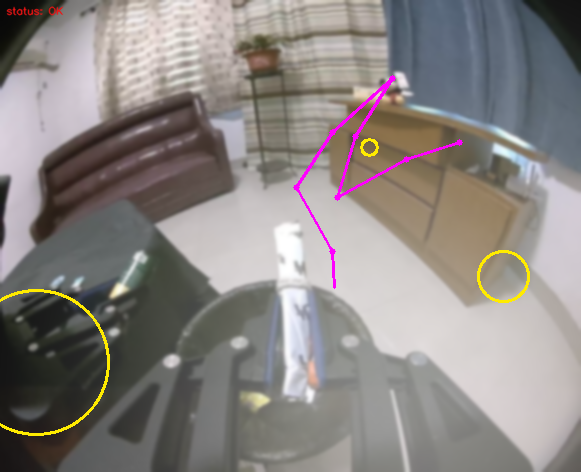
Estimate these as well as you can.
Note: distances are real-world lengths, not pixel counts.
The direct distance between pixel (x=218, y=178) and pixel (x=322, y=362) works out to 1740 mm.
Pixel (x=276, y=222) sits 1314 mm from the camera.
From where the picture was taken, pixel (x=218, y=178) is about 1604 mm away.
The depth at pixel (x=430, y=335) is 654 mm.
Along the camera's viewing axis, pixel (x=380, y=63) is 1173 mm out.
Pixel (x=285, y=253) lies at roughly 133 mm from the camera.
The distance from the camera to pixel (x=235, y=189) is 1760 mm.
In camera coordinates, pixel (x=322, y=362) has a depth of 68 mm.
